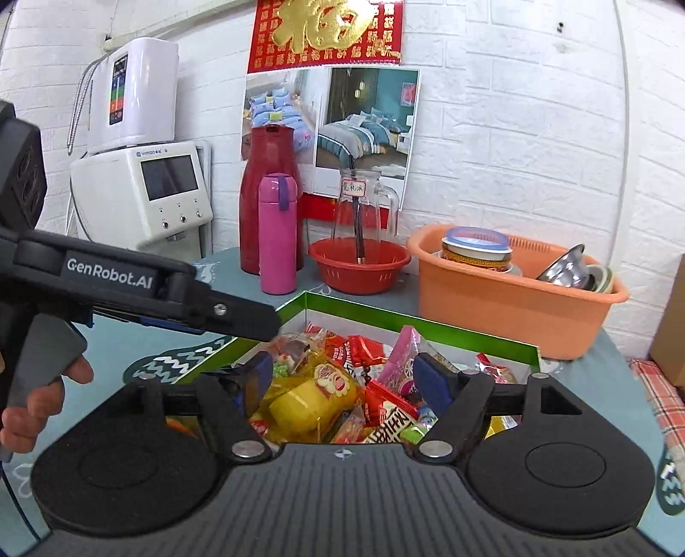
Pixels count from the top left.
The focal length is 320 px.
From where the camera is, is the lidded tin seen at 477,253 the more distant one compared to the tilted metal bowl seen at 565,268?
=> yes
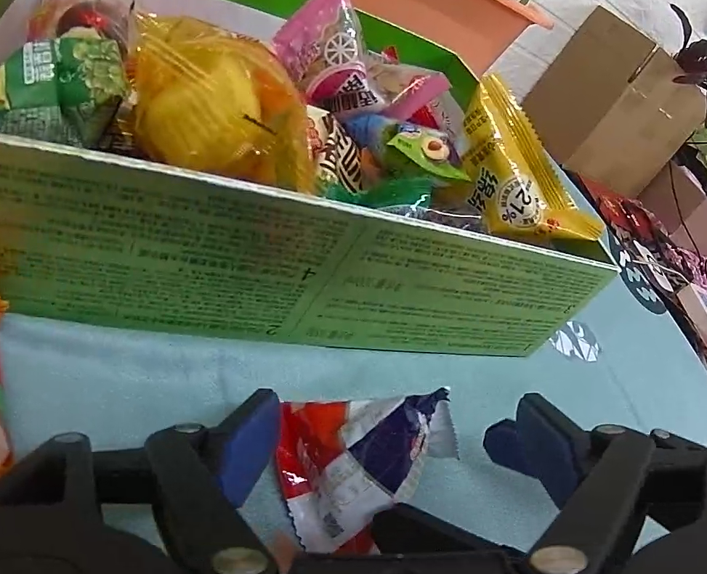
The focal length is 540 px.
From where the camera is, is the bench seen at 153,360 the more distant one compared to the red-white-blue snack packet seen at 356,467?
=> yes
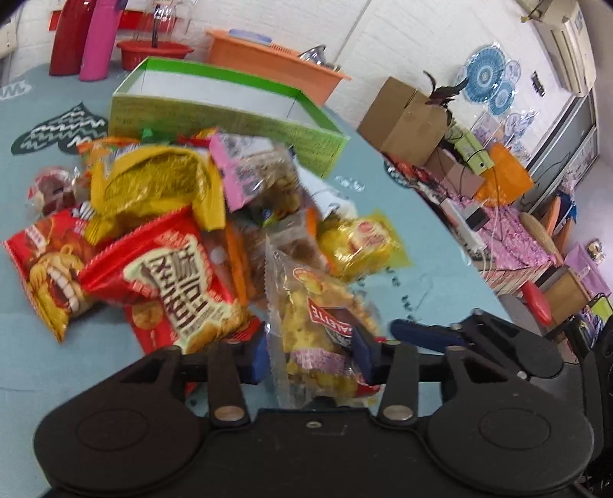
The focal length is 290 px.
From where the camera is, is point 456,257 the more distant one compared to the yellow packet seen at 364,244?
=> yes
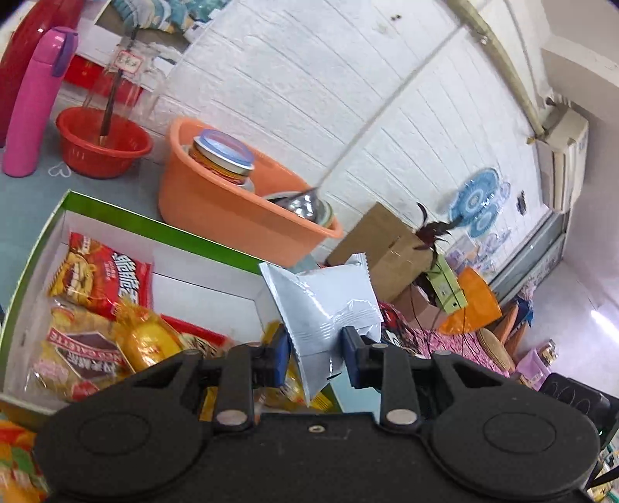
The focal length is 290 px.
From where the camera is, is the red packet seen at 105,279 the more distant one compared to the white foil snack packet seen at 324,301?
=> yes
